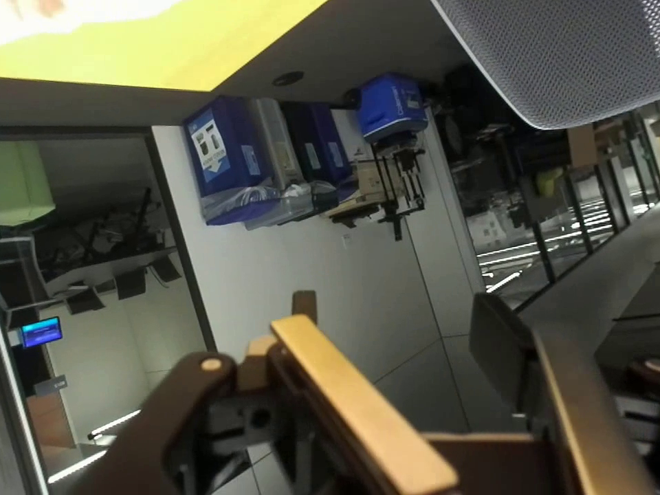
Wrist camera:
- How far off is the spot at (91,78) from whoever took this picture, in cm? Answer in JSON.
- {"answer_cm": 39.9}
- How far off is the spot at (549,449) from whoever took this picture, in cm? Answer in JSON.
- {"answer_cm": 9.5}
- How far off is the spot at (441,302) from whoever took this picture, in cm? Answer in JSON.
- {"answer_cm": 482.8}
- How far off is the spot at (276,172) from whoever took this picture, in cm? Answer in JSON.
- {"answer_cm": 323.3}
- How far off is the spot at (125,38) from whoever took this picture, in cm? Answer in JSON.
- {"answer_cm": 35.7}
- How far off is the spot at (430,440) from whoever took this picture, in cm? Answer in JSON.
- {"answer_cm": 8.9}
